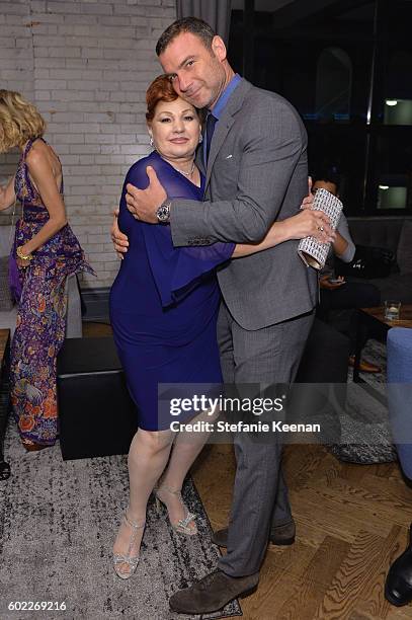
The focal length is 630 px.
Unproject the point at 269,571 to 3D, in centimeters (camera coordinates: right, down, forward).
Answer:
(23, 94, 227)

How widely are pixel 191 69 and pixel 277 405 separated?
1.06 m

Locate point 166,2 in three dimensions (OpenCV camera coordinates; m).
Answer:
(-0.33, -2.54, 5.24)

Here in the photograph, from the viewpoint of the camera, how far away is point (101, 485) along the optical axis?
9.21ft

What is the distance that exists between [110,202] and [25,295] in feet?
8.42

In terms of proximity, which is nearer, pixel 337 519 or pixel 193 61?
pixel 193 61

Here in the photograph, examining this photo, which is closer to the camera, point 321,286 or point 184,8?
point 321,286

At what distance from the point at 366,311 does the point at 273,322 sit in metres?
2.07

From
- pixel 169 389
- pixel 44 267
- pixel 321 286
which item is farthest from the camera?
pixel 321 286

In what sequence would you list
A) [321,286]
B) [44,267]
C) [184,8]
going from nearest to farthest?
[44,267]
[321,286]
[184,8]

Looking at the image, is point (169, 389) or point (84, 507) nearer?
point (169, 389)

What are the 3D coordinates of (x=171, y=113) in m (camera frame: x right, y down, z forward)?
(-0.10, -0.58, 1.89)

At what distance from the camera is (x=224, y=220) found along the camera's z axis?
5.74 ft

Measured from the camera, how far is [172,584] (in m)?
2.19

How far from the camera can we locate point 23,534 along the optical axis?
2.45m

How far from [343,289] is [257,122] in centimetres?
302

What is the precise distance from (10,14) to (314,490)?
422 centimetres

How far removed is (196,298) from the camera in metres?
2.05

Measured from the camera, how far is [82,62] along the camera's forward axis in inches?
203

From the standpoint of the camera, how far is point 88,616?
6.67 feet

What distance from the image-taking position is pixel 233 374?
90.3 inches

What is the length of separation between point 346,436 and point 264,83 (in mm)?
4009

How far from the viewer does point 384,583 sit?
2213 millimetres
